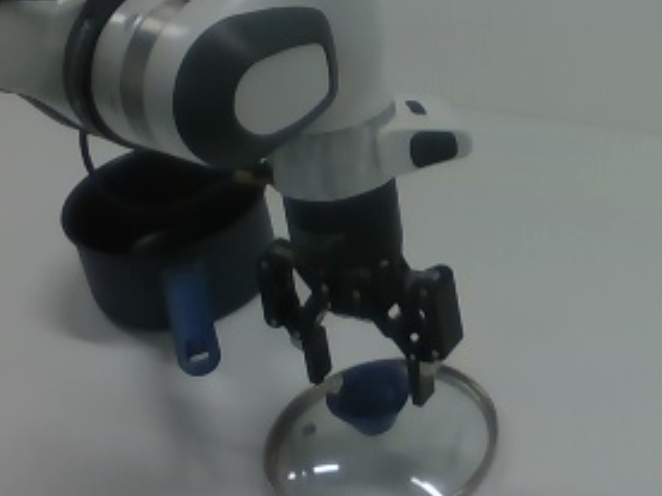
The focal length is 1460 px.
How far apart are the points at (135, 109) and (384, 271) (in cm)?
21.6
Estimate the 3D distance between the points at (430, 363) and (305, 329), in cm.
9.3
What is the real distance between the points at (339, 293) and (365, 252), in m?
0.057
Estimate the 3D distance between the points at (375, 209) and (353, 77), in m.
0.093
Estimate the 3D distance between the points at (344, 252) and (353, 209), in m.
0.031
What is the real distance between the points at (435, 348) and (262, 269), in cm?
13.5
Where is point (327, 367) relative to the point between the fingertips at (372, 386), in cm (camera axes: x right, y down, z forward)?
-3.4, -1.1, 2.0
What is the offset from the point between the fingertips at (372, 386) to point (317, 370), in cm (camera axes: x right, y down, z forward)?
-3.9, -1.1, 0.9
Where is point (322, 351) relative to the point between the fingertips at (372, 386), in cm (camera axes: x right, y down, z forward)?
-3.6, -2.4, 1.2
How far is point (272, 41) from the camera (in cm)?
80.3
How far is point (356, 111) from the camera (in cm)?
88.5
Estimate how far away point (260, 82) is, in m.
0.802
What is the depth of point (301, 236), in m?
0.932
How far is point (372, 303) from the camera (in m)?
0.957
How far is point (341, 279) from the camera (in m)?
0.968
